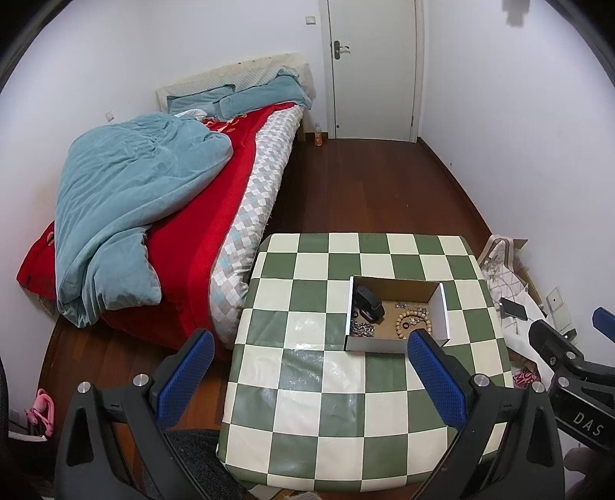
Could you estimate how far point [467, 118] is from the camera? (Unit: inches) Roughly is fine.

43 in

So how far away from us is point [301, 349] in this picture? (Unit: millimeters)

414 mm

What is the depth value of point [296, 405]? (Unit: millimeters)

344 mm

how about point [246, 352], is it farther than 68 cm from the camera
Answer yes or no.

no

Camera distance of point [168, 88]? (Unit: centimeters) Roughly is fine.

161 cm

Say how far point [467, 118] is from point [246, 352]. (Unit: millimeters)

1766 mm

